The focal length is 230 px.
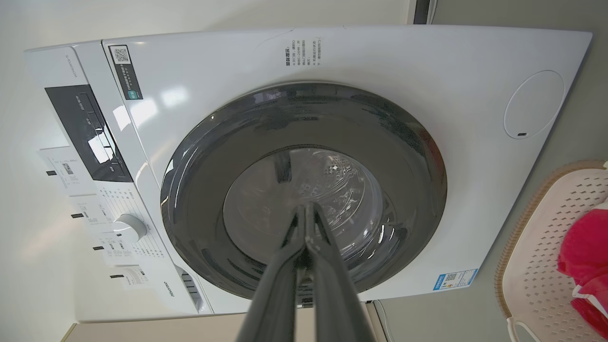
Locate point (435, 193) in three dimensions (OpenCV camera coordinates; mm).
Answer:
(198, 32, 349)

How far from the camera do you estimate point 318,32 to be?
26.9 cm

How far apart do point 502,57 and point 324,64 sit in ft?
0.798

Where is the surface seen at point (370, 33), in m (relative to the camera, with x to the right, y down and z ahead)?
(0.080, -0.167, 0.277)

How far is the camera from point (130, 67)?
264 millimetres

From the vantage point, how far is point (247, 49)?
270 mm

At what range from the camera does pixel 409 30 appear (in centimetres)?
28.1

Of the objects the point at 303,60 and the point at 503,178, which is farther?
the point at 503,178

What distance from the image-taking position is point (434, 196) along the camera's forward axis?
0.354 meters

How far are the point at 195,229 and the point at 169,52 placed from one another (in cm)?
24.0

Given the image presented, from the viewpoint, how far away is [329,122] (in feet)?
0.944

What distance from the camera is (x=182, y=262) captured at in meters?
0.408

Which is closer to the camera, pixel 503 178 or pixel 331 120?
pixel 331 120

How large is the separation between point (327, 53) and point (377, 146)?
0.133 metres

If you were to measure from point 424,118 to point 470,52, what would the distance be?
0.325ft

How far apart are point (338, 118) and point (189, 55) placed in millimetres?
191

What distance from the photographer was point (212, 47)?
0.869 feet

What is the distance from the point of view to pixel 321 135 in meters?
0.300

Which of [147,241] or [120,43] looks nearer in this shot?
[120,43]

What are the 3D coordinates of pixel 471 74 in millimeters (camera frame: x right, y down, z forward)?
(229, -133, 310)

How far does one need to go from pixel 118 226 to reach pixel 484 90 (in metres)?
0.586
